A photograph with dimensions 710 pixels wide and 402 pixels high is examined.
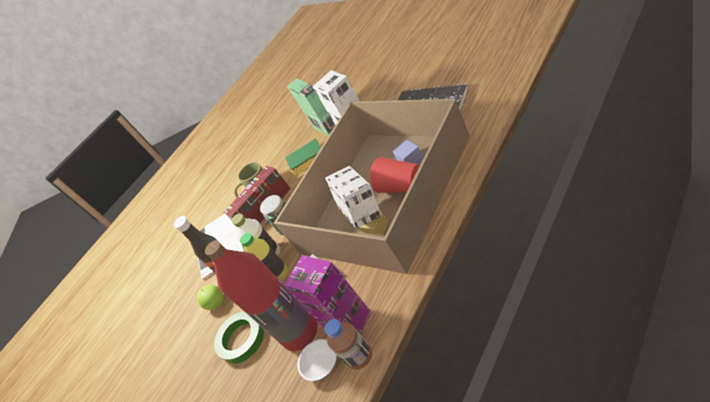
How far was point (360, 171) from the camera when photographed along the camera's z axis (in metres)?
1.370

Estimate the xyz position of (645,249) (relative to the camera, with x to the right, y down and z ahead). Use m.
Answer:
(0.783, 0.130, 1.430)

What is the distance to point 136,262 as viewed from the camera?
1536 mm

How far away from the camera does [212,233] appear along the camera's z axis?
4.768 ft

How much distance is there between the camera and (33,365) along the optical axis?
1.428 metres

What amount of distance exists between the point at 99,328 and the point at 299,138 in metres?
0.759

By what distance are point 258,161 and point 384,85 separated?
1.455ft

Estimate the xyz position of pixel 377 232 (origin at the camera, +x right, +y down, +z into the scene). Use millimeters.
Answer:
(49, 70, 1176)

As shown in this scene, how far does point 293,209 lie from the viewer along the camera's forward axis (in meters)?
1.235

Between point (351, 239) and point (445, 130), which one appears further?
point (445, 130)

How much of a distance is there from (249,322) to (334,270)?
326 millimetres

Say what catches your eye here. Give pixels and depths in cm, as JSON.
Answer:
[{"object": "box", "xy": [312, 106], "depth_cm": 144.7}, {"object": "cup", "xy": [392, 175], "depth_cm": 119.8}]

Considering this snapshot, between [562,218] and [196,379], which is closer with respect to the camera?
[562,218]

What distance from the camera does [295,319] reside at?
103.8 centimetres

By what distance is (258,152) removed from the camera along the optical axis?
163.9cm

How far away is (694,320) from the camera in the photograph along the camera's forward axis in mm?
1605

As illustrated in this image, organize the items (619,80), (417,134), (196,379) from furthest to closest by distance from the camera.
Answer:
(417,134)
(196,379)
(619,80)

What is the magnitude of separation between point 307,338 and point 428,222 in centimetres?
35.4
